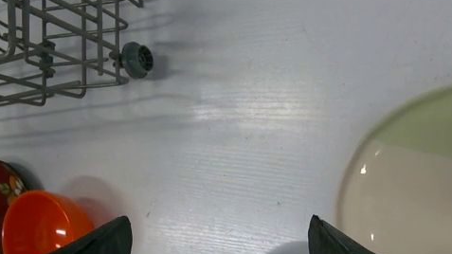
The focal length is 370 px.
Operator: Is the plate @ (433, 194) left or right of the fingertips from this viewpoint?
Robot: Right
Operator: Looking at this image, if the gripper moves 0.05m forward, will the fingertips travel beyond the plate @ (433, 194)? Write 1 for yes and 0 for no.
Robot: 0
